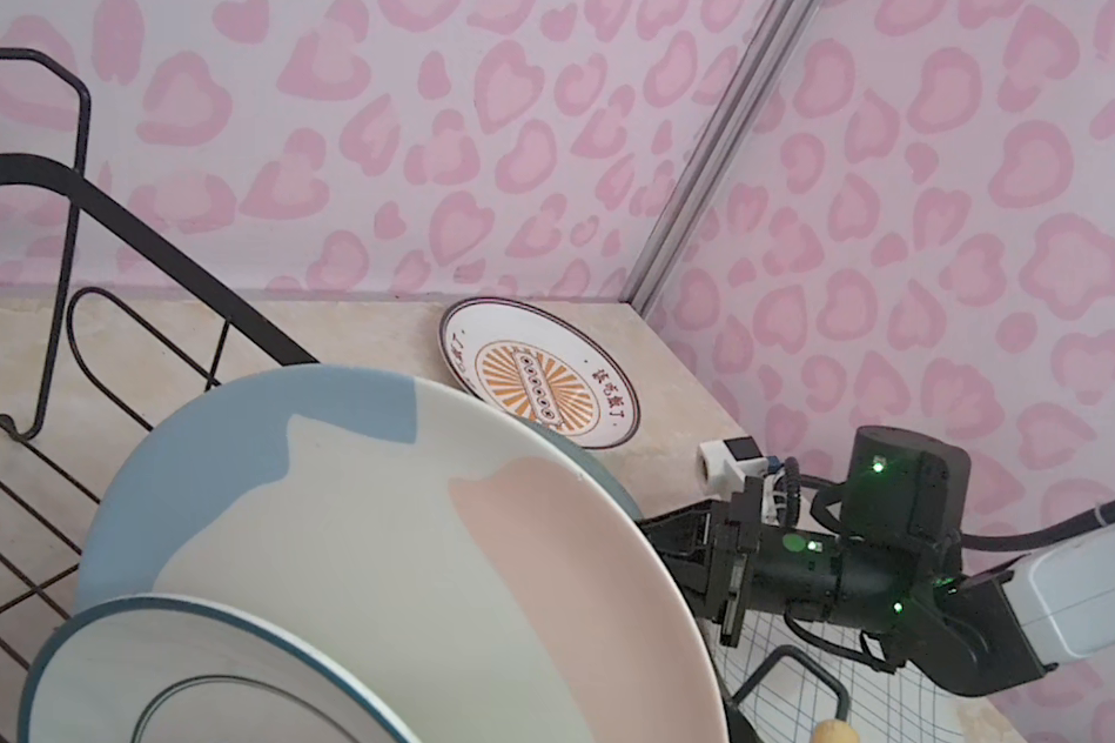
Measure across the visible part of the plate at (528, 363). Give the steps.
Physical size ≈ 20.1 cm
Edges: (441, 320), (639, 416)
Apparent size = √((639 − 441)² + (416 − 320)²) = 220 px
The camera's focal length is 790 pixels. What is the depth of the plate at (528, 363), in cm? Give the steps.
Depth = focal length × physical size ÷ apparent size = 790 × 20.1 ÷ 220 = 72.2 cm
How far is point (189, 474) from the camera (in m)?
0.273
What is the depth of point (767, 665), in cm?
60.0
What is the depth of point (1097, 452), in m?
0.720
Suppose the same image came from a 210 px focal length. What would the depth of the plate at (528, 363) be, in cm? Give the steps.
Depth = focal length × physical size ÷ apparent size = 210 × 20.1 ÷ 220 = 19.2 cm
